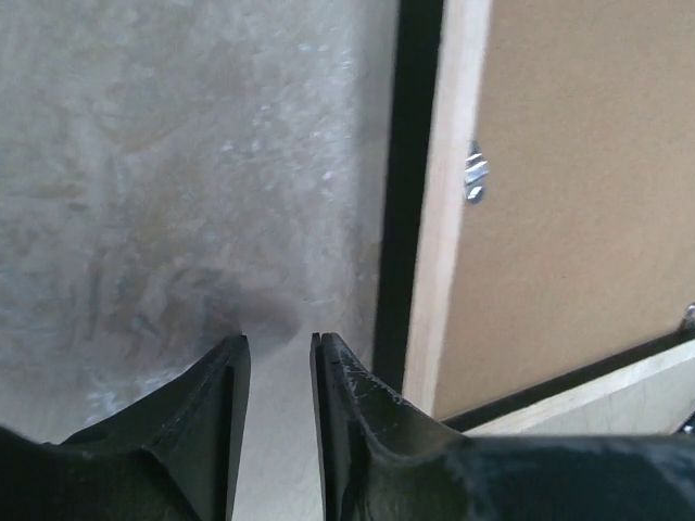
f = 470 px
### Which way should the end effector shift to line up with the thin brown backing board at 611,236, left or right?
right

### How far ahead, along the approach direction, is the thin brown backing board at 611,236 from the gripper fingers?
7 centimeters

